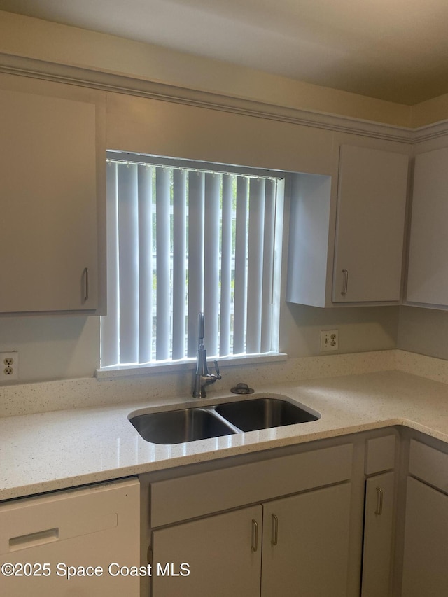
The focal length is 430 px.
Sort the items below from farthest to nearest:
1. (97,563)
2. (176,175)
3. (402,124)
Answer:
(402,124) > (176,175) > (97,563)

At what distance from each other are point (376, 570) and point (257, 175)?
1815 millimetres

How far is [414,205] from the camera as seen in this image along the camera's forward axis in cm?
212

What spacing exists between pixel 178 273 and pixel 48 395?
0.75 meters

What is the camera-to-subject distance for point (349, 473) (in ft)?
5.65

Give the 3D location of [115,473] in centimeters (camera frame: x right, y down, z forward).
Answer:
(-32, 52, 129)

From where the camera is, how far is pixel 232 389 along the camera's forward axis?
208 cm

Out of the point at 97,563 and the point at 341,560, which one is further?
the point at 341,560

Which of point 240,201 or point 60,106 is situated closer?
point 60,106

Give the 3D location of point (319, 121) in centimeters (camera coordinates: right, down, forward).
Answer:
(41, -77, 188)

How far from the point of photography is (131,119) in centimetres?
156

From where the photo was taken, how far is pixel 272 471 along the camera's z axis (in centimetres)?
155

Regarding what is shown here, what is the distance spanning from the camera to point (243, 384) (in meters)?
2.07

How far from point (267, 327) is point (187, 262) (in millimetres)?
557

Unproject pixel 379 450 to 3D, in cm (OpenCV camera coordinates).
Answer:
(64, 62, 177)

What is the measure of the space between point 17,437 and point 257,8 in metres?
1.73

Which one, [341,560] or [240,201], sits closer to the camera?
[341,560]

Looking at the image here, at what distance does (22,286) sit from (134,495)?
0.76 m

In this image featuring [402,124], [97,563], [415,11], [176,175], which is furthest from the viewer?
[402,124]

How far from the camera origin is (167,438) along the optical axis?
187 centimetres

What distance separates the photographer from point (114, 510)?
4.20ft

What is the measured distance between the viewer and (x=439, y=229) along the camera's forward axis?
2.02m

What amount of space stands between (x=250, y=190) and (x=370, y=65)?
78cm
